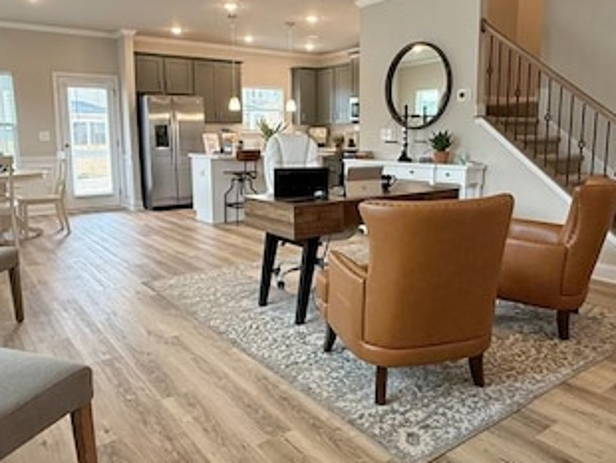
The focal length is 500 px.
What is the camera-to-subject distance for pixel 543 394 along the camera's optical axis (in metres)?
2.27

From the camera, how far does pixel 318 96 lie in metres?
9.69

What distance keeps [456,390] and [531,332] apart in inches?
35.3

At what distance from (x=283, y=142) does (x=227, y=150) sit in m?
3.47

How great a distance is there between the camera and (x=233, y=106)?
8236 mm

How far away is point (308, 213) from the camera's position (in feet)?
9.39

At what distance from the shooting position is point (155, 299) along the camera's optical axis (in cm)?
371

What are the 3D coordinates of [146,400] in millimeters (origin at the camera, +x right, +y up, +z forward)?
(-722, -751, 2331)

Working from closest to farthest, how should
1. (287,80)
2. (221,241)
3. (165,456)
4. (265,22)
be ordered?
(165,456)
(221,241)
(265,22)
(287,80)

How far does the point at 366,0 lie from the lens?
5.73m

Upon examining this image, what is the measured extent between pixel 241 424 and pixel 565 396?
4.71ft

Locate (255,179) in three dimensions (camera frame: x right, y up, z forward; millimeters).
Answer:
(-704, 734, 6902)

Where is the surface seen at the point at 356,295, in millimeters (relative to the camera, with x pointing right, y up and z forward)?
(217, -266, 2175)

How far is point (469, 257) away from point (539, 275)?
1.00 metres

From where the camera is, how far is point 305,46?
888 cm

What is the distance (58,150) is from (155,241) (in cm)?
295

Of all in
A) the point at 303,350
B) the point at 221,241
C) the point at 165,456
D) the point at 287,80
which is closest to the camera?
the point at 165,456

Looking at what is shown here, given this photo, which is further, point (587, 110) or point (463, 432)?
point (587, 110)

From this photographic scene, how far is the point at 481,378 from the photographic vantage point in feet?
7.59

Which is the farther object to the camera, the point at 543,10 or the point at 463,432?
the point at 543,10

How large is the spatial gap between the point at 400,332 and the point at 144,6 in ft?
18.4

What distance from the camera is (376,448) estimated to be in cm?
193

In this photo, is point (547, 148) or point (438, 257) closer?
point (438, 257)
